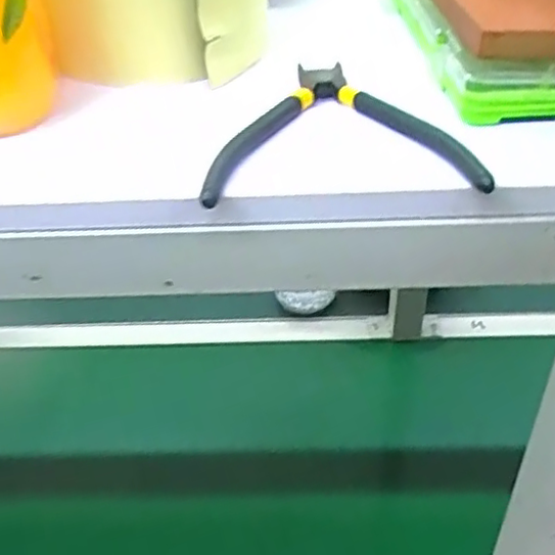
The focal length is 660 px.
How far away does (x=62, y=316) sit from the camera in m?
0.947

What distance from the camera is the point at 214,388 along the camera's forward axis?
0.964 meters

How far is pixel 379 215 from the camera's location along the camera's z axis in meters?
0.301

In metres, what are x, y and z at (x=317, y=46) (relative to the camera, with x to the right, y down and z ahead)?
(0.029, -0.166, 0.468)

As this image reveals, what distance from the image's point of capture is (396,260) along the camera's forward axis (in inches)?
12.43

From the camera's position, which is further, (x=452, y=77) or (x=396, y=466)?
(x=396, y=466)

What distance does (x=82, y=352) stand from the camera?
0.945 m

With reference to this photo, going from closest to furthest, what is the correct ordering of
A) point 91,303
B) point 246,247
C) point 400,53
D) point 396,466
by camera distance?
point 246,247, point 400,53, point 396,466, point 91,303

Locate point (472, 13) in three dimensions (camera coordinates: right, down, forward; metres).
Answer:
(0.110, -0.148, 0.366)

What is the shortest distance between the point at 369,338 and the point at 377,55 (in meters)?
0.489

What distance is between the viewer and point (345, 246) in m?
0.309

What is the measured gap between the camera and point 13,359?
0.967 metres

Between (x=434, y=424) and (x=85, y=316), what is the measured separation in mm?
532

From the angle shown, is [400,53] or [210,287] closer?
[210,287]

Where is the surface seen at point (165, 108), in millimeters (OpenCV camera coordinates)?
(-66, -99, 386)

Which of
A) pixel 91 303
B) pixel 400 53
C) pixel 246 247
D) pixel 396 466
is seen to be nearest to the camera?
pixel 246 247

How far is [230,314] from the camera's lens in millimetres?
945

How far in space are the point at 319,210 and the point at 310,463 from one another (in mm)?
542

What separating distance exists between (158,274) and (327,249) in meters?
0.082

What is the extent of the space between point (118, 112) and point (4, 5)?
3.11 inches

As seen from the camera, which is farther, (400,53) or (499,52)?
(400,53)

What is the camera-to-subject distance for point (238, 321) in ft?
3.125

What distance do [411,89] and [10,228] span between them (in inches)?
12.81
